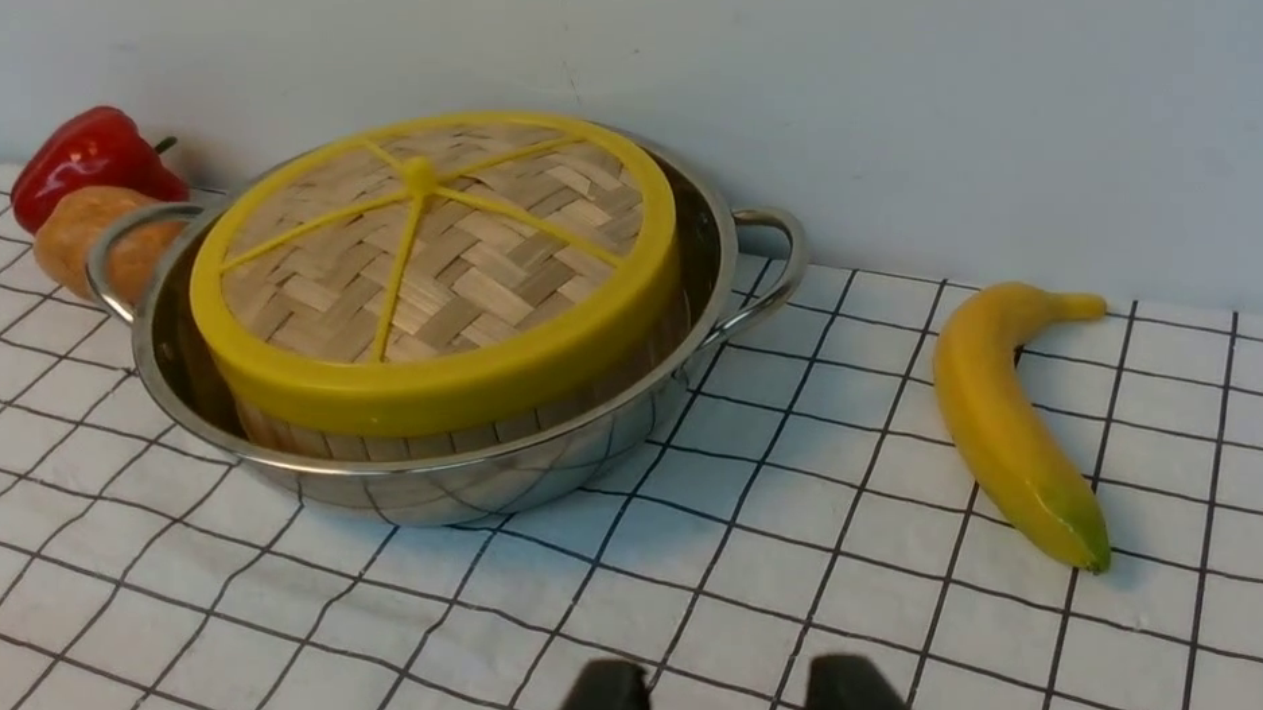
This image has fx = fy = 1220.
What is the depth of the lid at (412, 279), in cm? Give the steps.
Real size ≈ 21.4 cm
Endpoints: (197, 322), (673, 227)
Apparent size = √((673 − 197)² + (322 − 227)²) = 485 px
Distance = focal length × real size ÷ apparent size = 1220 × 21.4 ÷ 485 = 53.8 cm
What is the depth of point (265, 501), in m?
0.59
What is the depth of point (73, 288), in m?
0.69
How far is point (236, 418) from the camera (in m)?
0.55
